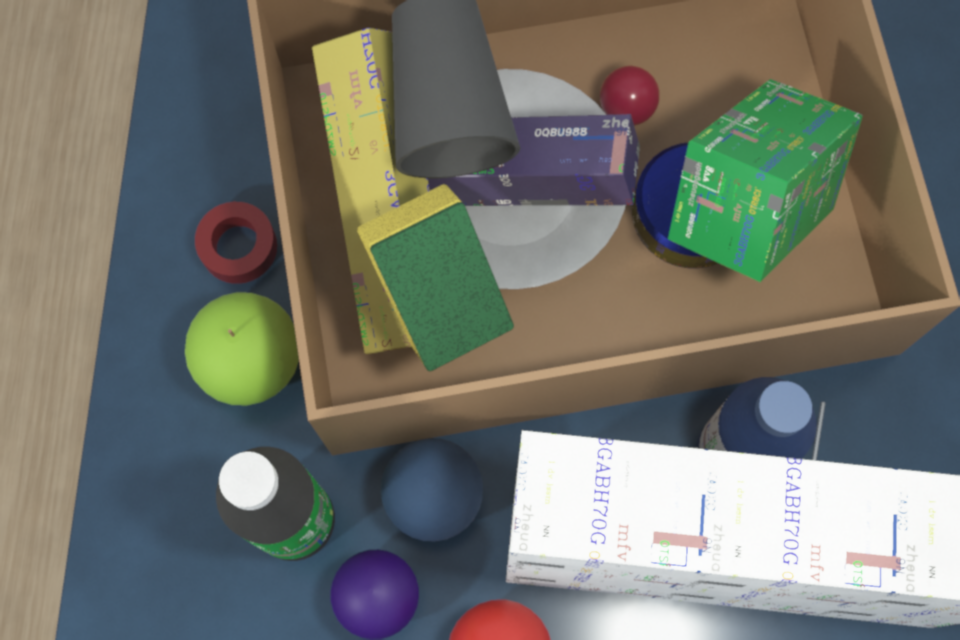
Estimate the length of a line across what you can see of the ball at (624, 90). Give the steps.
Real span: about 4.1 cm
Edge pixels: (603, 82), (657, 104)
Span in the image = sqrt((657 - 603)^2 + (104 - 82)^2) = 58 px
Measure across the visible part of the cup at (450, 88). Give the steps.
Real span: about 6.6 cm
Edge pixels: (394, 90), (501, 87)
Span in the image = sqrt((501 - 394)^2 + (90 - 87)^2) = 107 px
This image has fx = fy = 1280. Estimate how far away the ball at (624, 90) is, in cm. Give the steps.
Distance = focal length * real span / span in the image = 1280 * 4.1 / 58 = 90.5 cm
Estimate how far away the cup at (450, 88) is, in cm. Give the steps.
Distance = focal length * real span / span in the image = 1280 * 6.6 / 107 = 79.0 cm
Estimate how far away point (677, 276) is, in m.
0.906
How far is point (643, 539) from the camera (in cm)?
66.2
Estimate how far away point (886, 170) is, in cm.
84.4
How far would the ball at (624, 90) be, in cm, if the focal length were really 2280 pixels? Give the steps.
Distance = focal length * real span / span in the image = 2280 * 4.1 / 58 = 161.2 cm
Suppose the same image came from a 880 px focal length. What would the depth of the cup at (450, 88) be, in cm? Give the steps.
Distance = focal length * real span / span in the image = 880 * 6.6 / 107 = 54.3 cm
